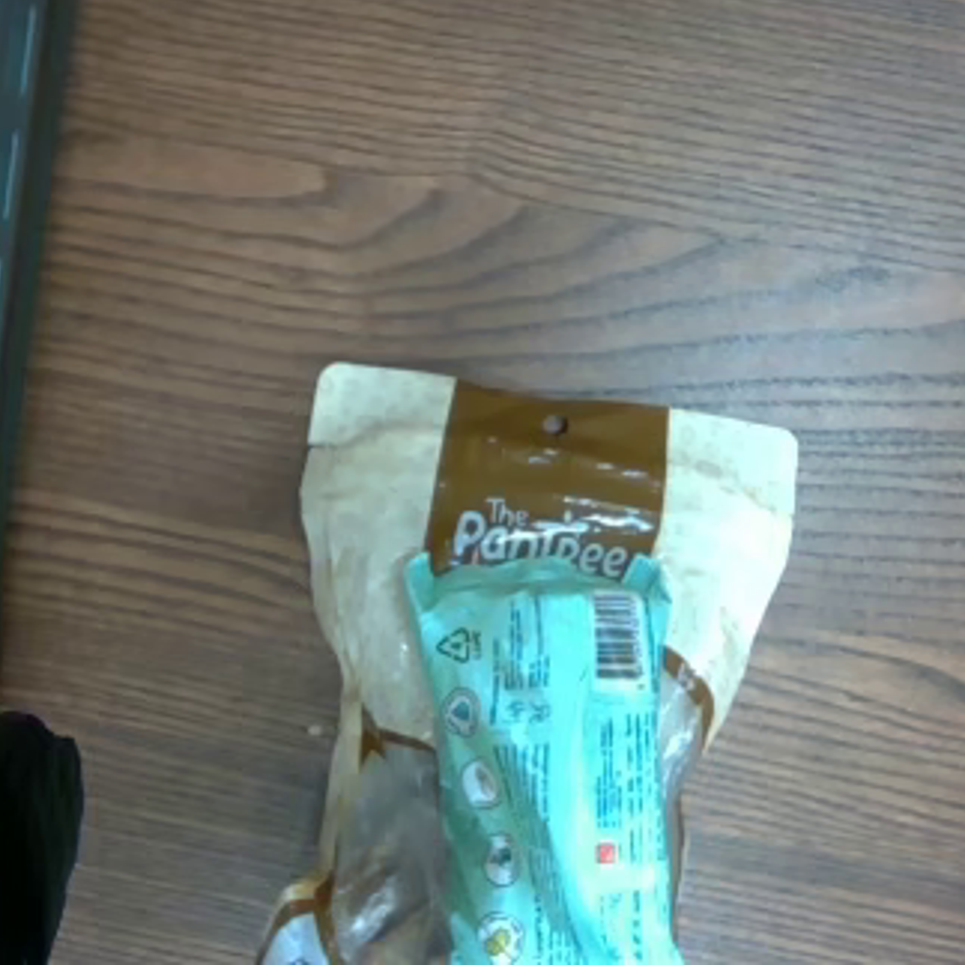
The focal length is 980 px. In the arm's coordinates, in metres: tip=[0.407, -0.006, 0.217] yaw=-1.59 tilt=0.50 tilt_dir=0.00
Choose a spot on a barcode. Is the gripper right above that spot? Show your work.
Barcode: pixel (619, 604)
Where the gripper would land: (532, 574)
Offset right in the picture ≈ 0.024 m
Offset up in the picture ≈ -0.009 m
Picture right, in the arm's axes = (cos(yaw), sin(yaw)) = (cos(-1.59), sin(-1.59)) = (-0.019, -1.000)
Picture up, in the arm's axes = (-sin(yaw), cos(yaw)) = (1.000, -0.019)
Move = offset right · picture right + offset up · picture up = 0.024 · (-0.019, -1.000) + (-0.009) · (1.000, -0.019) = (-0.009, -0.024) m
New position = tip + move = (0.407, -0.006) + (-0.009, -0.024) = (0.398, -0.030) m
Distance to move = √((-0.009)² + (-0.024)²) = 0.026 m
Lined up (within 0.02 m)? 0.026 ≥ 0.02, so no
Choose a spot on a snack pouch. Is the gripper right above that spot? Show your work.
Snack pouch: pixel (506, 506)
Where the gripper would land: (532, 574)
Offset right in the picture ≈ -0.008 m
Offset up in the picture ≈ 0.019 m
Picture right, in the arm's axes = (cos(yaw), sin(yaw)) = (cos(-1.59), sin(-1.59)) = (-0.019, -1.000)
Picture up, in the arm's axes = (-sin(yaw), cos(yaw)) = (1.000, -0.019)
Move = offset right · picture right + offset up · picture up = -0.008 · (-0.019, -1.000) + 0.019 · (1.000, -0.019) = (0.019, 0.008) m
New position = tip + move = (0.407, -0.006) + (0.019, 0.008) = (0.426, 0.002) m
Distance to move = √(0.019² + 0.008²) = 0.021 m
Lined up (within 0.02 m)? 0.021 ≥ 0.02, so no
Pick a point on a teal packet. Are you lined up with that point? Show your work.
Teal packet: pixel (539, 631)
Where the gripper would land: (532, 574)
Offset right in the picture ≈ 0.001 m
Offset up in the picture ≈ -0.015 m
Picture right, in the arm's axes = (cos(yaw), sin(yaw)) = (cos(-1.59), sin(-1.59)) = (-0.019, -1.000)
Picture up, in the arm's axes = (-sin(yaw), cos(yaw)) = (1.000, -0.019)
Move = offset right · picture right + offset up · picture up = 0.001 · (-0.019, -1.000) + (-0.015) · (1.000, -0.019) = (-0.015, -0.001) m
New position = tip + move = (0.407, -0.006) + (-0.015, -0.001) = (0.392, -0.007) m
Distance to move = √((-0.015)² + (-0.001)²) = 0.015 m
Lined up (within 0.02 m)? 0.015 < 0.02, so yes
